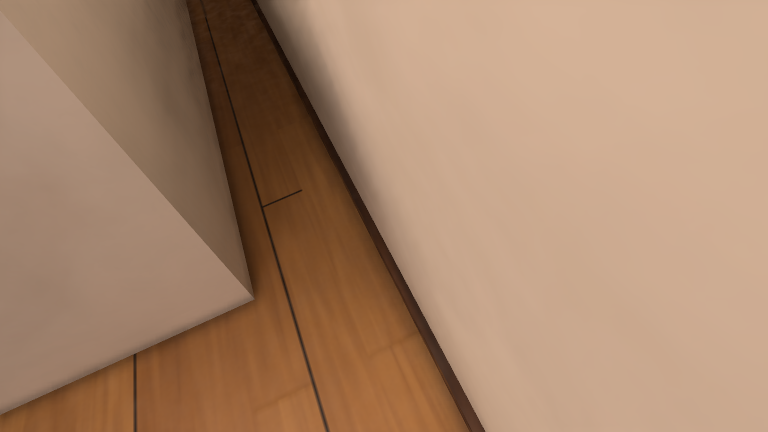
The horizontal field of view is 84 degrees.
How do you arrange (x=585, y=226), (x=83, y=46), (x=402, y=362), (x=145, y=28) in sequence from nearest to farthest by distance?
1. (x=585, y=226)
2. (x=83, y=46)
3. (x=402, y=362)
4. (x=145, y=28)

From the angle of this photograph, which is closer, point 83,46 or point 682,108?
point 682,108

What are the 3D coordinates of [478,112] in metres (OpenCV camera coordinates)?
(0.048, -0.052, 0.216)

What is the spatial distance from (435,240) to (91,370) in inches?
39.43

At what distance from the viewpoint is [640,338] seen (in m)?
0.164

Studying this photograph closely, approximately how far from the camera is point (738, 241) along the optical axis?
4.14 inches

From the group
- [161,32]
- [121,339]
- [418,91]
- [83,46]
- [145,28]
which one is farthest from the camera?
[161,32]

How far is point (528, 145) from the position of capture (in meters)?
0.183

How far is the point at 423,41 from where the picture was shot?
0.246 m

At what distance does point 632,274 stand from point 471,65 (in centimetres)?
11.4

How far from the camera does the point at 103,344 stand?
975mm

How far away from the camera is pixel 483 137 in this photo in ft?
0.733

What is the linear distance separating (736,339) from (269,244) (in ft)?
3.724

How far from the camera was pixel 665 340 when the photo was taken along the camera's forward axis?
5.90 inches

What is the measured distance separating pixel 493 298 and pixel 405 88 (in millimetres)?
175

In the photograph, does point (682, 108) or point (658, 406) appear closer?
point (682, 108)

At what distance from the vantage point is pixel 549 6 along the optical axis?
5.26 inches

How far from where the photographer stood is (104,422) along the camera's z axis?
3.095 feet

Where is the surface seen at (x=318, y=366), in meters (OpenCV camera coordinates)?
(-0.142, 0.327, 0.931)

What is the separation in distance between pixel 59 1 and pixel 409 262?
717 mm

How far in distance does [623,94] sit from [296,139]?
1.391 metres

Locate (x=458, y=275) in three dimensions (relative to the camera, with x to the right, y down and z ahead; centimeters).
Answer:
(7.3, 5.8, 41.9)
